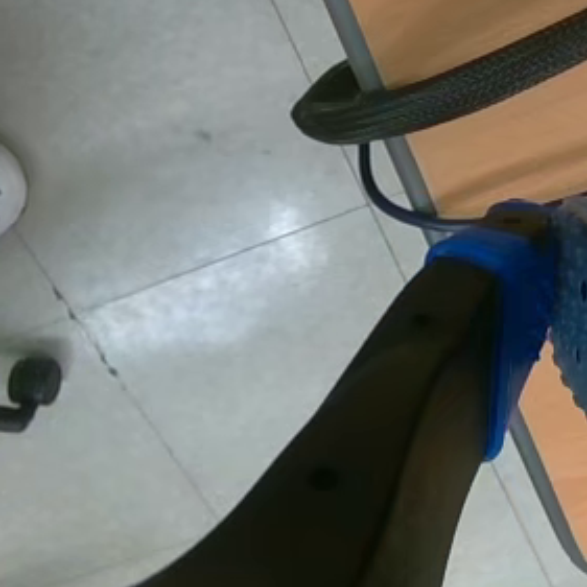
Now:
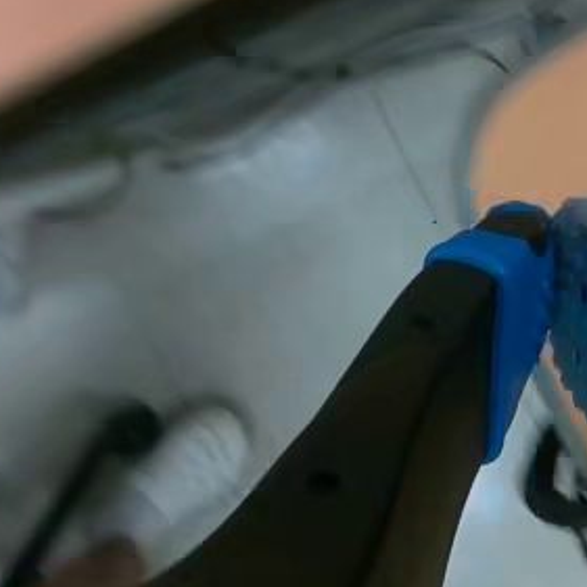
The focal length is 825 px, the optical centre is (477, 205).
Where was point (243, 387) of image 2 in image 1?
[20, 121]
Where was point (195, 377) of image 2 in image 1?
out of view
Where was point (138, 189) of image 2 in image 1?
out of view
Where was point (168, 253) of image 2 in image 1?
out of view
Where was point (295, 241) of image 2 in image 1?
out of view
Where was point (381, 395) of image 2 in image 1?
on the gripper
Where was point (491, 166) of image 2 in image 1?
out of view
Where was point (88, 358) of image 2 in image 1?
out of view
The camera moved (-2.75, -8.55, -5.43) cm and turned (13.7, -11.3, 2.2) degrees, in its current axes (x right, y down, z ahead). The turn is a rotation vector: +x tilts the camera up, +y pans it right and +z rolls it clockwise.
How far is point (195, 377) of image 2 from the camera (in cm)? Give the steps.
In image 1: out of view, so can't triangulate
Estimated depth ≈ 111.5 cm
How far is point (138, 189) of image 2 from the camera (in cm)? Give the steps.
In image 1: out of view, so can't triangulate
Estimated depth ≈ 107.3 cm
